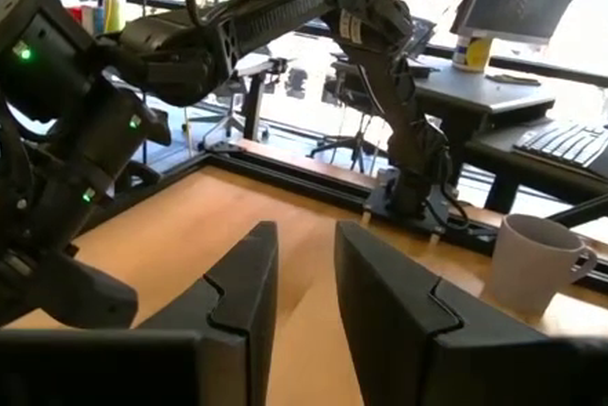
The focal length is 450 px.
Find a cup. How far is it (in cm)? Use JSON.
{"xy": [539, 249], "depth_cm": 51.9}
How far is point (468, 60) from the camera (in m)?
1.317
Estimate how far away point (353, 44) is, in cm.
50.2
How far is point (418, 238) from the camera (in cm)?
69.3
